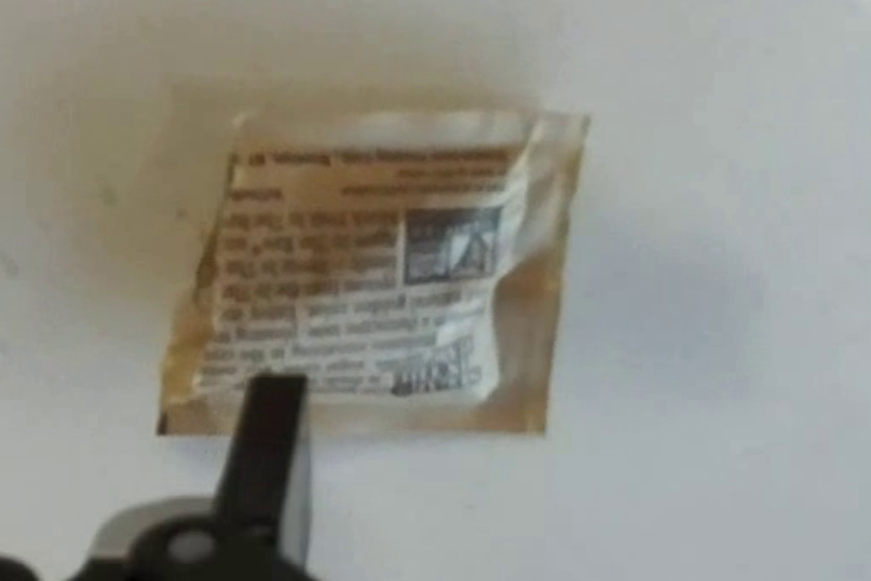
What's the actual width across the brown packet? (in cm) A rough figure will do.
5
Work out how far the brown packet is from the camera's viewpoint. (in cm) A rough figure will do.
16
